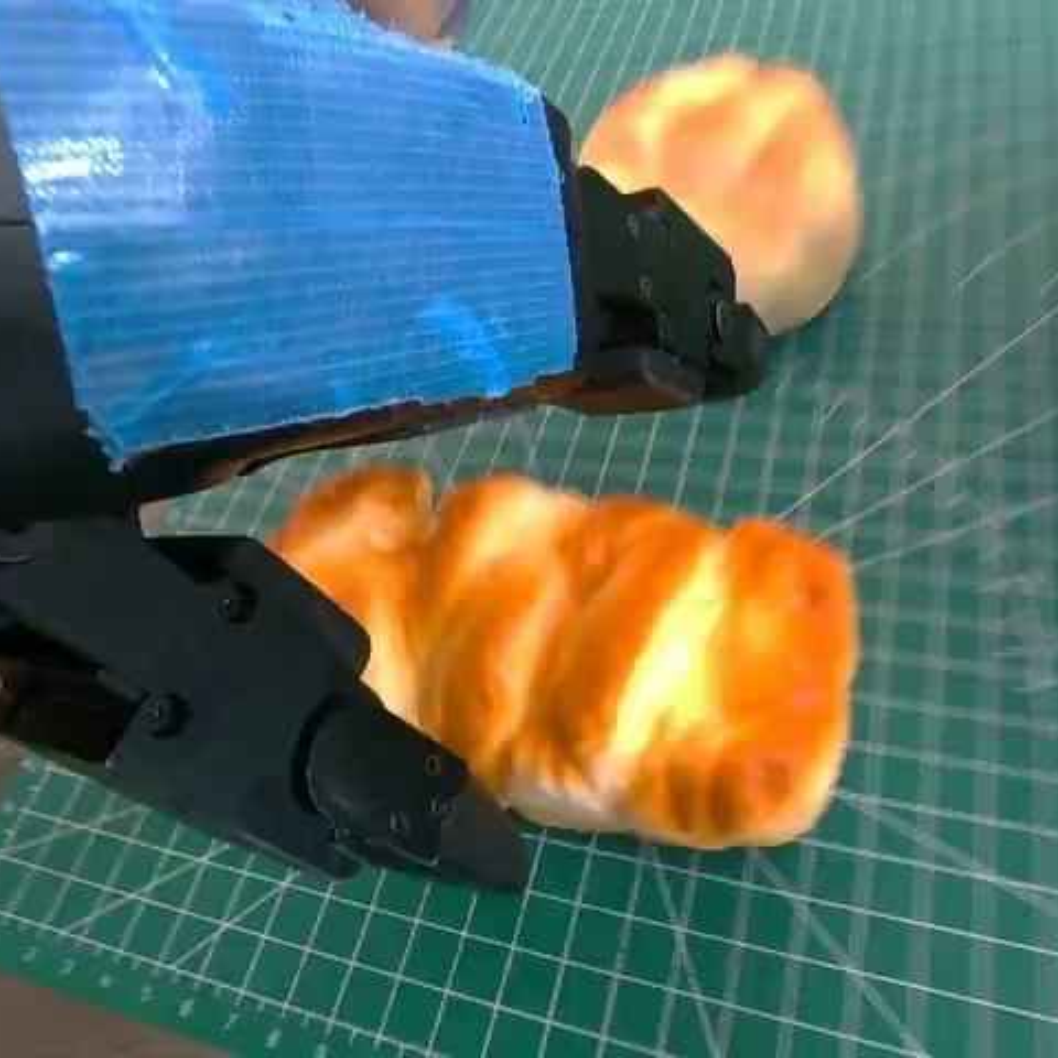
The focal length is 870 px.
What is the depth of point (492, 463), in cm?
21.9
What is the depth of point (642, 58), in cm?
31.2
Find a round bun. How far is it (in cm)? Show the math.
Position in the image: (748, 153)
Endpoints: (650, 77), (854, 260)
Apparent span = sqrt((854 - 650)**2 + (260 - 77)**2) = 274 px
Real span ~ 6.9 cm
Depth = focal length * real span / apparent span = 870 * 6.9 / 274 = 21.9 cm
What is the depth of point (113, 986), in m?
0.166
